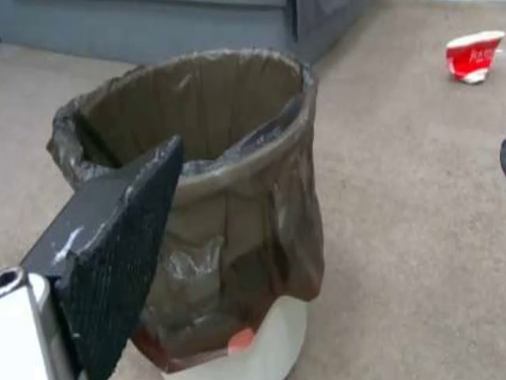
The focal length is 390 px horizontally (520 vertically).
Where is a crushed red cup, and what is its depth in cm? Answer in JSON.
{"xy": [470, 54], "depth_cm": 93.6}
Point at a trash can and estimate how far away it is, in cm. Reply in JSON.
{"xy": [242, 243], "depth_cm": 32.8}
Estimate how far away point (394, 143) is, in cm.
79.5
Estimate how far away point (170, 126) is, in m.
0.495
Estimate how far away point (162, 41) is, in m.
1.168
